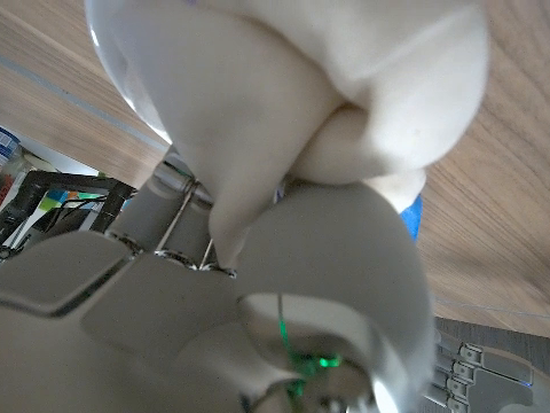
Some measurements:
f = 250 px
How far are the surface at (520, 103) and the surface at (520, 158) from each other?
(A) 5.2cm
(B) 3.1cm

(A) 5.2cm

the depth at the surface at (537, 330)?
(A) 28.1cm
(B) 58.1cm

(B) 58.1cm

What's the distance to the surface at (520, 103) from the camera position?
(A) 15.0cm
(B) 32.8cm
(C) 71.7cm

(A) 15.0cm

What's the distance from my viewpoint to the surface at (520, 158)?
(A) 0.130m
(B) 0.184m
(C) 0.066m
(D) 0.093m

(B) 0.184m

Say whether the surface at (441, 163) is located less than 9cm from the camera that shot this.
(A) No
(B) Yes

(A) No

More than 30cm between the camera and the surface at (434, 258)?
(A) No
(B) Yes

(B) Yes

